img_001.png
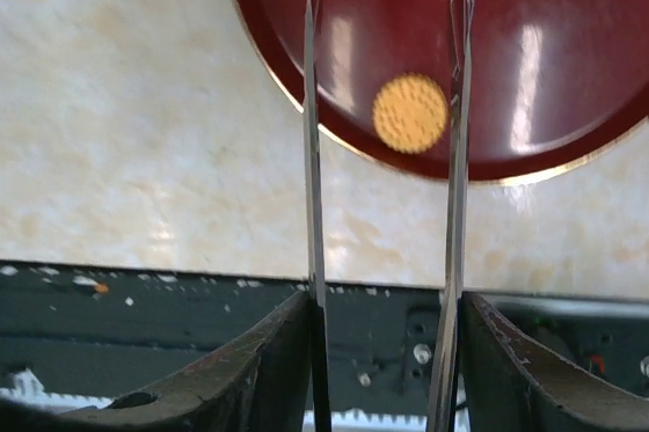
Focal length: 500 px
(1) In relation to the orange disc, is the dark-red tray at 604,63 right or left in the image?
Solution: Right
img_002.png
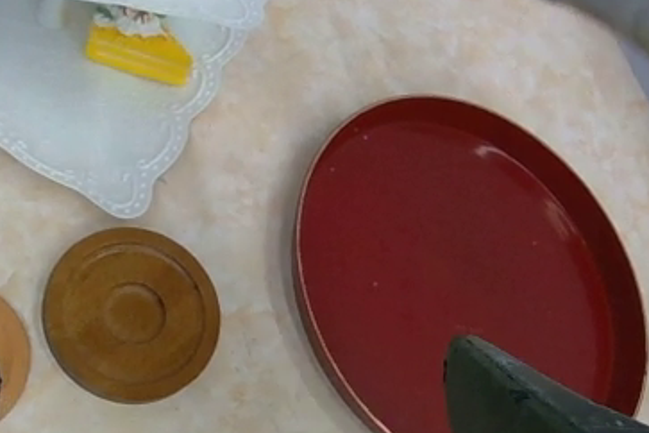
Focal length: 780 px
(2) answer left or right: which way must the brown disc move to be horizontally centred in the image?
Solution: Right
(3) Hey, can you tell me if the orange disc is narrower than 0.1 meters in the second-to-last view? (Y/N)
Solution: Y
